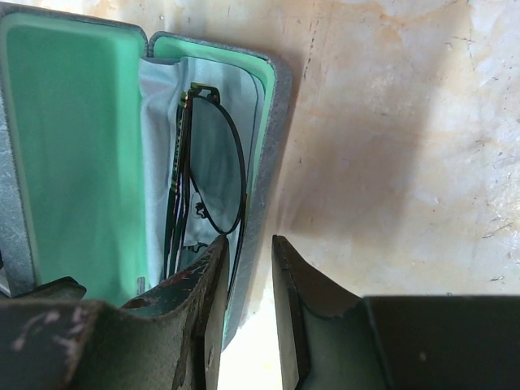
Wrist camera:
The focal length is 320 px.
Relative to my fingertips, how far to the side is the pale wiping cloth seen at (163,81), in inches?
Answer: 1.5 in to the left
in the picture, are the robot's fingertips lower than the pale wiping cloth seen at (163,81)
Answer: yes
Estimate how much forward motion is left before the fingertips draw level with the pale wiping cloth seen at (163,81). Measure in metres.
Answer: 0.044 m
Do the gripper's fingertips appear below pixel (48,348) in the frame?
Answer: no
